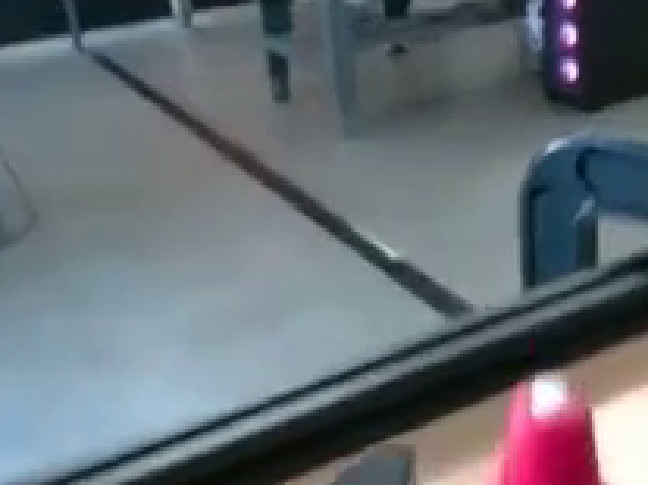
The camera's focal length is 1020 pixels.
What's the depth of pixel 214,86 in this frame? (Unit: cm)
about 407.5 centimeters
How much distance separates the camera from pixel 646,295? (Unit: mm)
about 327 millimeters
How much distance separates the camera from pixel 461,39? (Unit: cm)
about 419.9 centimeters
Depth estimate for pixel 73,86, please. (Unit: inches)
about 166.6 inches
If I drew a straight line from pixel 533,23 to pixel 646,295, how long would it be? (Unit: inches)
about 126.5 inches
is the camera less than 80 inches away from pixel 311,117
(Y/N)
N
